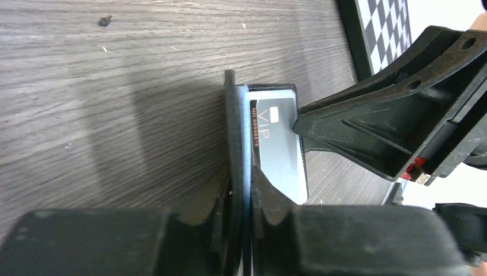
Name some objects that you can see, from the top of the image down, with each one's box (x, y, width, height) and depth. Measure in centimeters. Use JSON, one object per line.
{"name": "black white checkered board", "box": [356, 0, 56, 74], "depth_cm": 37.2}
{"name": "white VIP card", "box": [238, 86, 70, 118], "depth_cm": 17.8}

